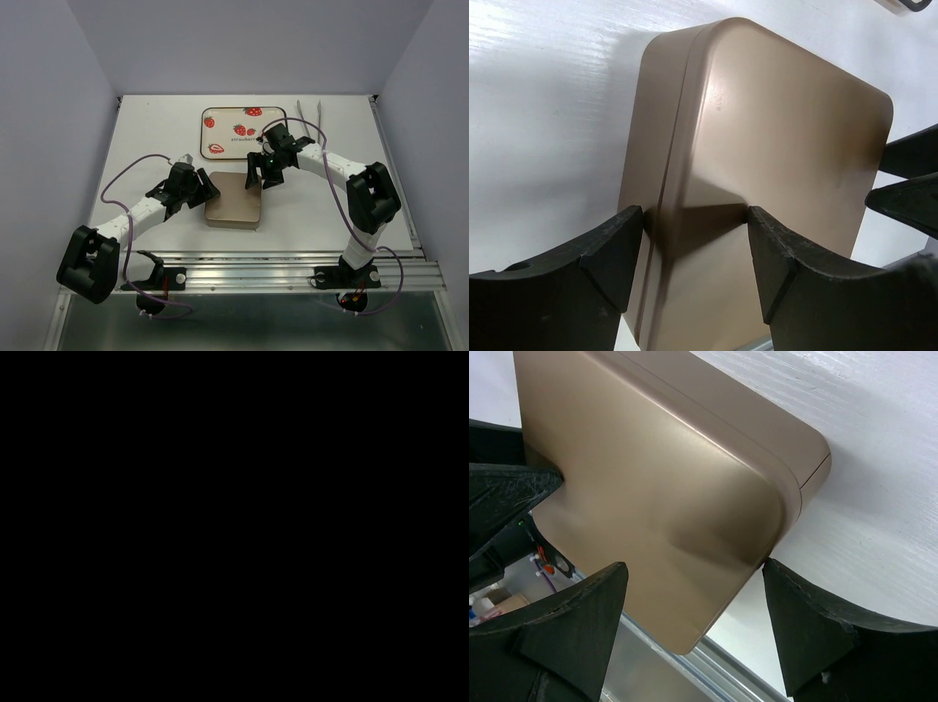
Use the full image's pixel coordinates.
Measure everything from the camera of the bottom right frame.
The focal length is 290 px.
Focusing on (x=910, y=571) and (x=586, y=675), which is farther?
(x=910, y=571)

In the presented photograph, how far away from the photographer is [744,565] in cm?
13.9

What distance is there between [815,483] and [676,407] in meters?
0.074

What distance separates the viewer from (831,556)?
0.189m

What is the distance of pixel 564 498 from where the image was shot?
0.671ft

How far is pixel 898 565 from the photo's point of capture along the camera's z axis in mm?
166

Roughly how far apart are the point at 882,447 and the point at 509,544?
47.4 centimetres

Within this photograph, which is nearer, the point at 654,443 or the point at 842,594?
the point at 654,443

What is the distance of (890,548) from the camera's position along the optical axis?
6.48 inches

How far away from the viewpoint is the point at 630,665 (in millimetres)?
537

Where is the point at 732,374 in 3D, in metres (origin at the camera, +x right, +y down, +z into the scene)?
(0.016, -0.089, 0.165)

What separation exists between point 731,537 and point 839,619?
0.223ft

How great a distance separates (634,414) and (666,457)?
0.024 metres

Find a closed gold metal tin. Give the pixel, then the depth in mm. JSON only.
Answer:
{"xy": [660, 482], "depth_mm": 143}

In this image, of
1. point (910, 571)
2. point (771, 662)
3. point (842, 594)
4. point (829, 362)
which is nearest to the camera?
point (829, 362)

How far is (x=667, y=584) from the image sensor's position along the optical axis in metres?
0.180

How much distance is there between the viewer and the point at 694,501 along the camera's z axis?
136 mm

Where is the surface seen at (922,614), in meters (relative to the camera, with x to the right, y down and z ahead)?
(0.131, 0.052, 0.173)
